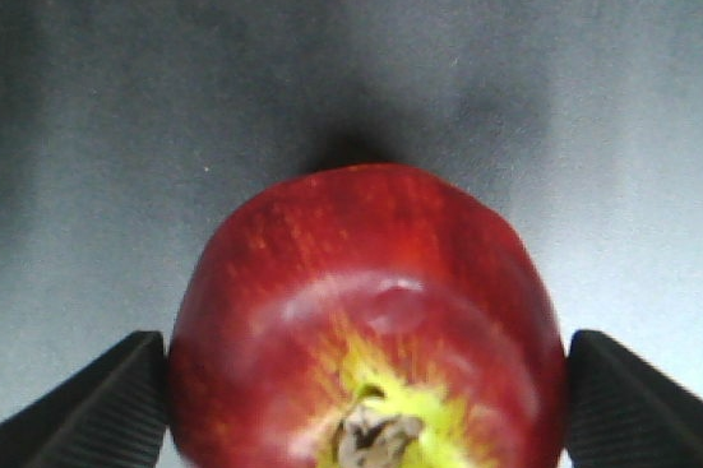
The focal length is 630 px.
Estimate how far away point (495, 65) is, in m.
0.16
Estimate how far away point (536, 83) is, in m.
0.17
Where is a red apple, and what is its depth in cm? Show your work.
Position in the image: (369, 376)
Edge pixels: (170, 355), (563, 355)
Size in pixels = 563 - 170 = 393 px
True size ≈ 6.8 cm
Depth = focal length * true size / size in pixels = 630 * 6.8 / 393 = 10.9 cm
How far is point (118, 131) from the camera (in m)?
0.16
